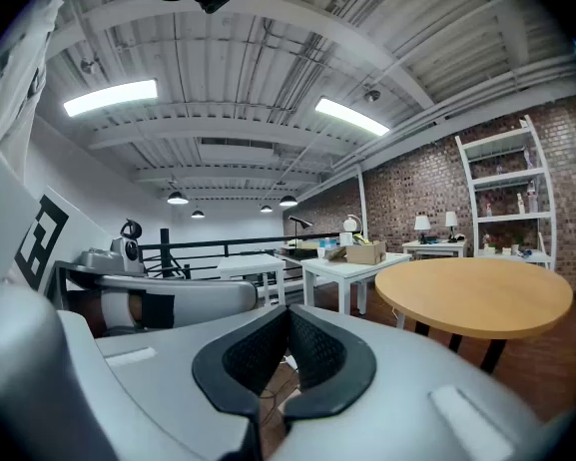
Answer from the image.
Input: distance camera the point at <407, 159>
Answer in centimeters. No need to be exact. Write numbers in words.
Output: Two hundred thirteen centimetres
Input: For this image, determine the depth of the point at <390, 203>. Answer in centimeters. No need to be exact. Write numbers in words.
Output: Two hundred fifty-eight centimetres
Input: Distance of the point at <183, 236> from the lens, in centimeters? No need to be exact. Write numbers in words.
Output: Four hundred seventy centimetres
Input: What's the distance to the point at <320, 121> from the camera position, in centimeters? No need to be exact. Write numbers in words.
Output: Two hundred twenty-eight centimetres
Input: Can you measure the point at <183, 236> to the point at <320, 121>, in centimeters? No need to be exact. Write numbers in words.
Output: Five hundred forty centimetres
